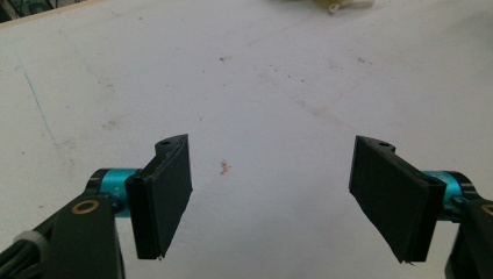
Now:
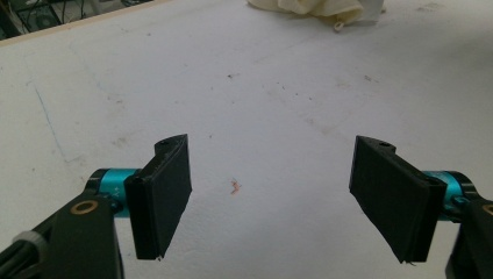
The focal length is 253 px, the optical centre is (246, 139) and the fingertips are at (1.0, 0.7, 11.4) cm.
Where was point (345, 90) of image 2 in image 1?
[337, 72]
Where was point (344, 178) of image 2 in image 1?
[340, 168]
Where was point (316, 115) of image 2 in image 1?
[308, 97]
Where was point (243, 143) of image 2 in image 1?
[234, 125]
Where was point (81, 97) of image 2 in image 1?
[72, 81]
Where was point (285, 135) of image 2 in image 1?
[276, 117]
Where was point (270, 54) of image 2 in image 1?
[263, 36]
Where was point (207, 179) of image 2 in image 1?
[197, 160]
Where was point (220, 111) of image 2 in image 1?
[211, 93]
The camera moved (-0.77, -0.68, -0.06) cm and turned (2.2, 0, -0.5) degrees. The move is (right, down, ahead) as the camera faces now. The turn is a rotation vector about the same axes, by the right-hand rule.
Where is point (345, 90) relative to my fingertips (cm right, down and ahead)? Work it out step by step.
Same point in image 1: (337, 72)
Lens distortion: small
Without the rotation = (337, 72) rotated by (-2.2, 0, 0.5) degrees = (337, 83)
Shift in x = 337 - 345 = -8 px, too small to triangulate
Depth by eye: about 25.4 cm
Right of the camera = (x - centre x) * depth / focal length = (345 - 246) * 25.4 / 253 = 9.9 cm
Down from the camera = (y - centre y) * depth / focal length = (90 - 139) * 25.4 / 253 = -4.9 cm
Offset = (right, down, depth) - fingertips = (9.9, -4.9, 25.4) - (1.0, 0.7, 11.4) = (8.9, -5.6, 14.0) cm
Between the fingers? no
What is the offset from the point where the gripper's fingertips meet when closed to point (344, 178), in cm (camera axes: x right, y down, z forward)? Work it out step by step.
Same point in image 1: (340, 168)
Lens distortion: small
Without the rotation = (340, 168) rotated by (-2.2, 0, 0.5) degrees = (340, 179)
Shift in x = 340 - 344 = -4 px, too small to triangulate
Depth by eye: about 18.5 cm
Right of the camera = (x - centre x) * depth / focal length = (344 - 246) * 18.5 / 253 = 7.2 cm
Down from the camera = (y - centre y) * depth / focal length = (178 - 139) * 18.5 / 253 = 2.9 cm
Offset = (right, down, depth) - fingertips = (7.2, 2.9, 18.5) - (1.0, 0.7, 11.4) = (6.2, 2.2, 7.1) cm
Between the fingers? no
